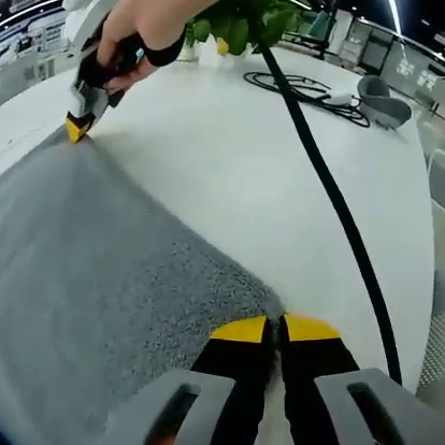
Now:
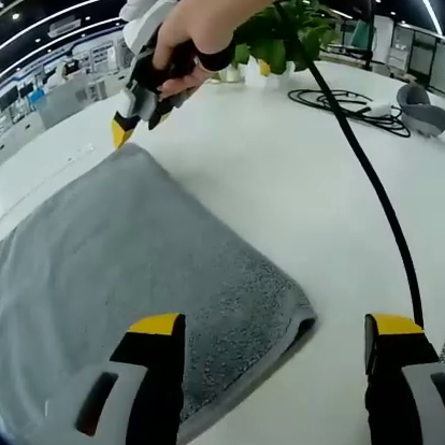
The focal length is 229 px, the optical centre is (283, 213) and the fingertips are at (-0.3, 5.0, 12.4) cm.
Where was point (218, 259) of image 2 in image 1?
[178, 265]
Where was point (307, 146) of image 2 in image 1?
[267, 131]
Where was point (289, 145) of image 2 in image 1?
[248, 129]
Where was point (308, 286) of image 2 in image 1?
[275, 287]
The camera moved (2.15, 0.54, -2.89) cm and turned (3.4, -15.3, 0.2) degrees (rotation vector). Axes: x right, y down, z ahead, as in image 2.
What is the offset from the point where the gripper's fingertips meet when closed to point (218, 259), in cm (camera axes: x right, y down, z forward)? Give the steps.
Same point in image 1: (178, 265)
Lens distortion: too large to triangulate
Depth by eye ~ 17.7 cm
Right of the camera ~ -5.3 cm
Down from the camera ~ 3.8 cm
From the fingertips = (right, down, depth) - fingertips = (-5.3, 3.8, 17.7) - (-0.3, 5.0, 12.4) = (-5.0, -1.2, 5.3) cm
Between the fingers? no
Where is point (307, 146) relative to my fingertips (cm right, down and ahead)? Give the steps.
Same point in image 1: (267, 131)
Lens distortion: too large to triangulate
Depth by eye ~ 32.6 cm
Right of the camera ~ 3.6 cm
Down from the camera ~ -9.8 cm
From the fingertips = (right, down, depth) - fingertips = (3.6, -9.8, 32.6) - (-0.3, 5.0, 12.4) = (3.9, -14.8, 20.2) cm
Between the fingers? no
